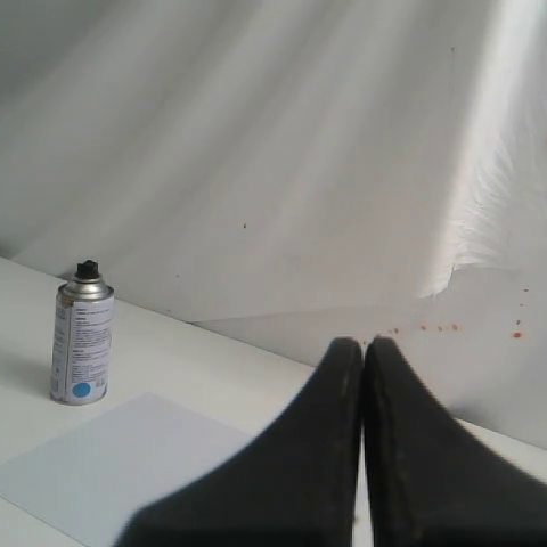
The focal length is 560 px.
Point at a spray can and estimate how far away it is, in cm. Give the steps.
Location: (81, 340)
Endpoints: (78, 405), (87, 260)
Size in pixels = √((87 - 78)² + (405 - 260)²) = 145 px
Physical size ≈ 16.9 cm
Distance = focal length × physical size / size in pixels = 560 × 16.9 / 145 = 65.3 cm
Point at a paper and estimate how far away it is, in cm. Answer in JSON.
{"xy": [122, 462], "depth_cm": 57.4}
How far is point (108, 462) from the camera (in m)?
0.571
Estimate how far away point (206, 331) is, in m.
0.909
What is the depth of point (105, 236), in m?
0.959
